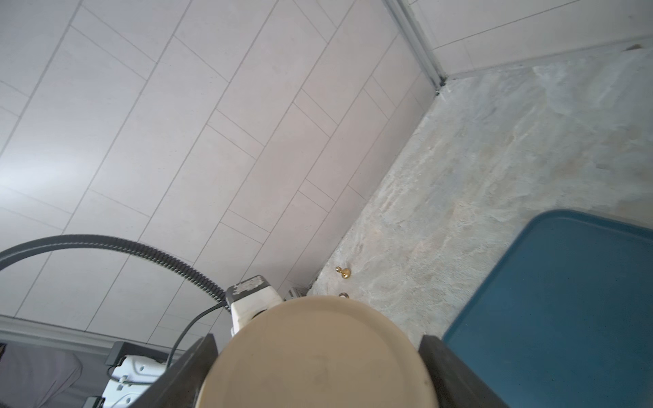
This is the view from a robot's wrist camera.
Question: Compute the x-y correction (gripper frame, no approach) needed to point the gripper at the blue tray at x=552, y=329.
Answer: 290 mm to the right, then 153 mm down

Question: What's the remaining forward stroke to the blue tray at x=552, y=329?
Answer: 134 mm

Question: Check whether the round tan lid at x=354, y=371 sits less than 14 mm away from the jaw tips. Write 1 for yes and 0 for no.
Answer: 0

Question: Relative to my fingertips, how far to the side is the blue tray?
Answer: 290 mm to the right

